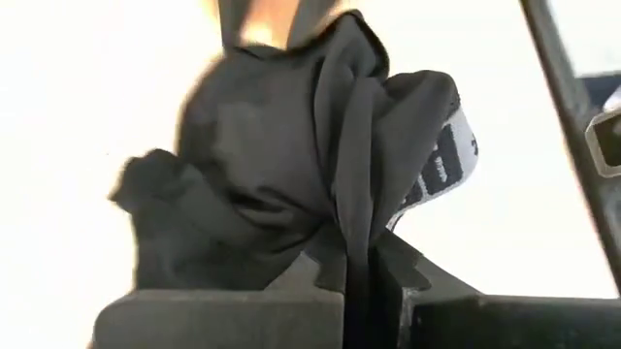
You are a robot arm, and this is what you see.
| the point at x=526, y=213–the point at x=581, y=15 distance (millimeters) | 192 |
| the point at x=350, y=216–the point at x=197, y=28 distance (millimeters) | 204 |
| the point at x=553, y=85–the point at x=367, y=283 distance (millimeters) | 260 |
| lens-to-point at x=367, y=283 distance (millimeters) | 80 |
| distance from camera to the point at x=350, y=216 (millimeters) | 93 |
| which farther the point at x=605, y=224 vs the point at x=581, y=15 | point at x=581, y=15 |
